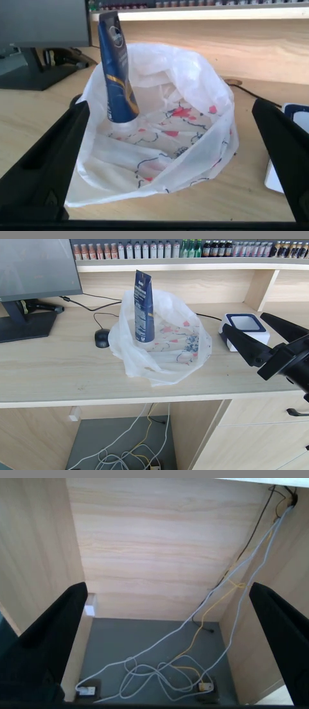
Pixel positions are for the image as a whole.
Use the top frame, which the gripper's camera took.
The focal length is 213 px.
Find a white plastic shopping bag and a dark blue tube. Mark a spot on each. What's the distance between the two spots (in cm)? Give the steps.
White plastic shopping bag: pixel (202, 139), depth: about 29.9 cm
Dark blue tube: pixel (118, 73), depth: about 32.1 cm
Gap across the image: about 15.7 cm
Depth gap = 32.1 - 29.9 = 2.2 cm
Distance = sqrt(gap across the image^2 + depth gap^2) = sqrt(15.7^2 + 2.2^2) = 15.9 cm
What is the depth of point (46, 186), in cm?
7.3
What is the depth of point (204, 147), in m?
0.291
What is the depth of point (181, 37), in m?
0.582
